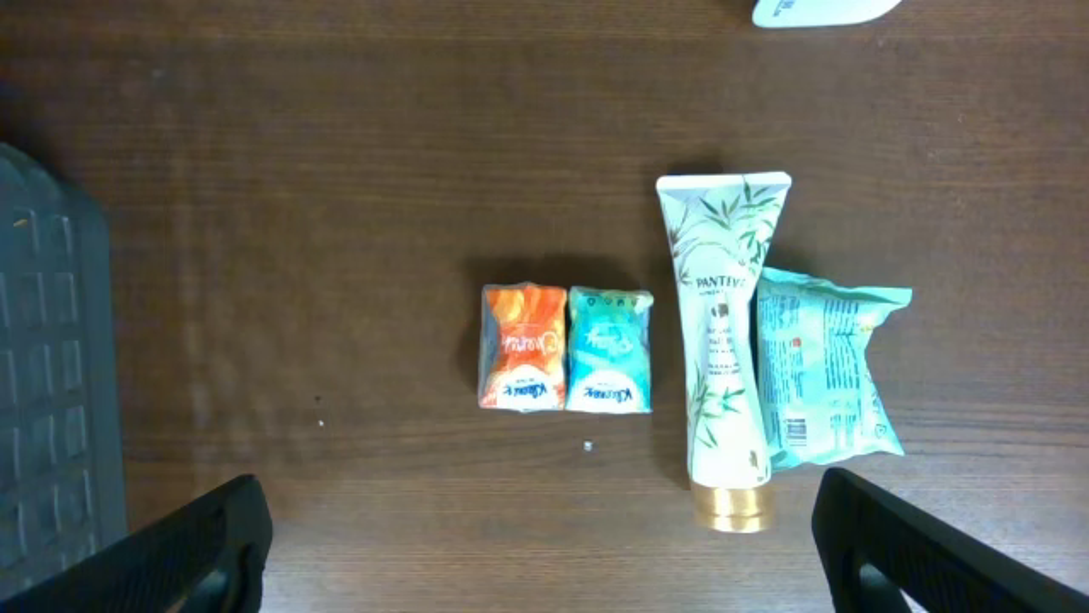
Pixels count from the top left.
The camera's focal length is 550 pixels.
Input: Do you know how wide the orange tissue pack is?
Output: 5.0 cm
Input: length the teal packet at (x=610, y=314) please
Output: 7.2 cm
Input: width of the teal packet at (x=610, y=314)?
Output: 4.8 cm
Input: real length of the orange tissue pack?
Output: 7.5 cm
